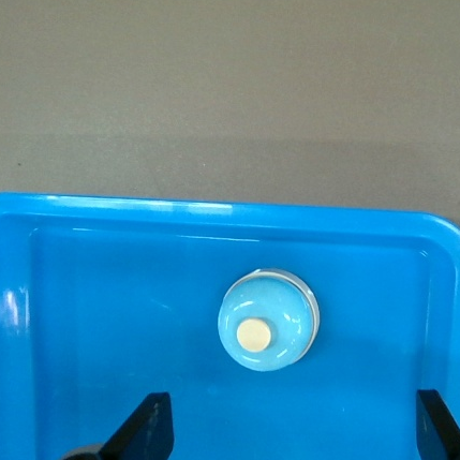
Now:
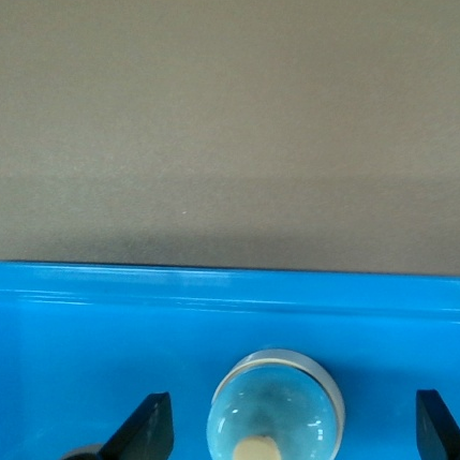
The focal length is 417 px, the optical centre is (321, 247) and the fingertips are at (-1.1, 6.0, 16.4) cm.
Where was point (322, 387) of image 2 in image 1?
[303, 294]
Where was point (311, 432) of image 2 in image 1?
[293, 326]
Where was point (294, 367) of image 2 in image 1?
[283, 278]
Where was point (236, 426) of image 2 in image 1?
[240, 313]
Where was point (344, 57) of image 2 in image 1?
[327, 50]
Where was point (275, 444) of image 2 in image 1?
[266, 326]
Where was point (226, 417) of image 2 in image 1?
[233, 308]
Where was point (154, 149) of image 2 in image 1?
[183, 116]
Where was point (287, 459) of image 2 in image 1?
[275, 339]
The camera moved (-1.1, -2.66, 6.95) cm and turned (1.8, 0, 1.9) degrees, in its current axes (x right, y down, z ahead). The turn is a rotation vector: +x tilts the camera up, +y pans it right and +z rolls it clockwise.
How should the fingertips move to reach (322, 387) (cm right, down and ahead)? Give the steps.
Match in image 1: (303, 294)
Lens distortion: small
With the camera's turn undone = (303, 294) rotated by (-1.8, 0, -1.9) degrees = (305, 308)
Shift in y = 308 − 387 = -79 px
Pixels from centre = 308 − 247 = 61 px
Depth = (focal length × move down − pixels from centre × move ahead) ÷ shift = (417 × (-2.66) − 61 × 6.95) ÷ (-79) = (-1109.22 − 423.95) ÷ (-79) = -1533.17 ÷ (-79) = 19.4 cm
Right of the camera = (x − centre x) × depth ÷ focal length = (322 − 321) × 19.4 ÷ 417 = 0.0 cm
Down from the camera = (y − centre y) × depth ÷ focal length = (387 − 247) × 19.4 ÷ 417 = 6.5 cm
Offset = (right, down, depth) − fingertips = (0.0, 6.5, 19.4) − (-1.1, 6.0, 16.4) = (1.1, 0.5, 3.0) cm
Would closing now pinch that exact spot? no
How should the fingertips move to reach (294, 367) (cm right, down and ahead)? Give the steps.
Match in image 1: (283, 278)
Lens distortion: small
With the camera's turn undone = (283, 278) rotated by (-1.8, 0, -1.9) degrees = (284, 292)
Shift in y = 292 − 367 = -75 px
Pixels from centre = 292 − 247 = 45 px
Depth = (focal length × move down − pixels from centre × move ahead) ÷ shift = (417 × (-2.66) − 45 × 6.95) ÷ (-75) = (-1109.22 − 312.75) ÷ (-75) = -1421.97 ÷ (-75) = 19.0 cm
Right of the camera = (x − centre x) × depth ÷ focal length = (294 − 321) × 19.0 ÷ 417 = -1.2 cm
Down from the camera = (y − centre y) × depth ÷ focal length = (367 − 247) × 19.0 ÷ 417 = 5.5 cm
Offset = (right, down, depth) − fingertips = (-1.2, 5.5, 19.0) − (-1.1, 6.0, 16.4) = (-0.1, -0.5, 2.6) cm
Would closing now pinch that exact spot? no
